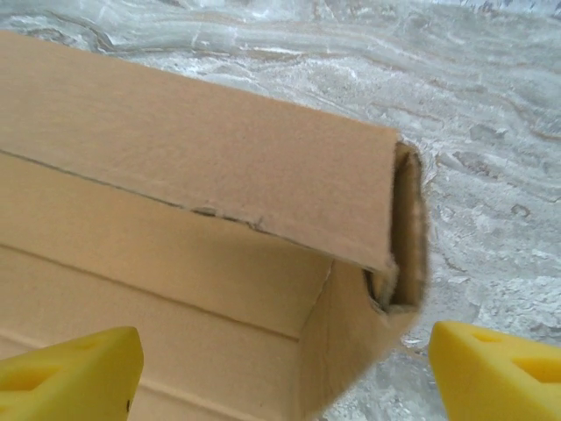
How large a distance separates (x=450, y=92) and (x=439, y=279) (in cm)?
19.1

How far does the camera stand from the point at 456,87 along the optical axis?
33.3 cm

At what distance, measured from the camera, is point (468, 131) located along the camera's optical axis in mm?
309

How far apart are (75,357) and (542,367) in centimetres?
9.9

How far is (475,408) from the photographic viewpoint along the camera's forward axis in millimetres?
74

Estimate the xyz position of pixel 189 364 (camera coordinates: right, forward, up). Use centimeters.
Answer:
(-5.4, 19.9, -9.0)

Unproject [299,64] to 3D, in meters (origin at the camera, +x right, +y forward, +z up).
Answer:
(0.017, 0.336, 0.144)

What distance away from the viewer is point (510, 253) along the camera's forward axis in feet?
0.842

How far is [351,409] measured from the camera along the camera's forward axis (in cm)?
20.7

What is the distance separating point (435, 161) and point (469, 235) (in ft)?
0.226

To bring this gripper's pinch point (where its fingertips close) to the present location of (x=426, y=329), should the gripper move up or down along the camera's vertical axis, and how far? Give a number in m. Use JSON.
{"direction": "down", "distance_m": 0.044}

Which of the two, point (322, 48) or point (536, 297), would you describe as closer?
point (536, 297)

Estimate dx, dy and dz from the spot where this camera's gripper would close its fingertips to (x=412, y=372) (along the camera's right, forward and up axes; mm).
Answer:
(82, 124, -68)

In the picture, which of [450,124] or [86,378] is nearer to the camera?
[86,378]

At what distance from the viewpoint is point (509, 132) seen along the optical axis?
310 mm

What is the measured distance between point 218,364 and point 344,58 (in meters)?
0.300

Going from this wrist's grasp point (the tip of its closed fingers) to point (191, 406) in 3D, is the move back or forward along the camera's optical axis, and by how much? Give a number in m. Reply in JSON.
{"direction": "forward", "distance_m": 0.098}

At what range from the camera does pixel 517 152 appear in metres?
0.300

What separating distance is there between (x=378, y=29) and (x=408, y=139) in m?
0.148

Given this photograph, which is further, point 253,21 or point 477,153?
point 253,21

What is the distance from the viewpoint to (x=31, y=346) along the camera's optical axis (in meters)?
0.199

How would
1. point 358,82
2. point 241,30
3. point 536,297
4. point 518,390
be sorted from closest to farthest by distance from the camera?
point 518,390 → point 536,297 → point 358,82 → point 241,30

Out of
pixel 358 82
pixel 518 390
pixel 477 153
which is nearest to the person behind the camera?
pixel 518 390

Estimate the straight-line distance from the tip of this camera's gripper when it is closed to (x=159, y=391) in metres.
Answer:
0.139

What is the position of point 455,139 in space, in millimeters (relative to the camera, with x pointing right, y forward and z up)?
(155, 304, 64)

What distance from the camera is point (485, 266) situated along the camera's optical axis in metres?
0.251

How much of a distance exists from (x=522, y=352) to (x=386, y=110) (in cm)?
27.6
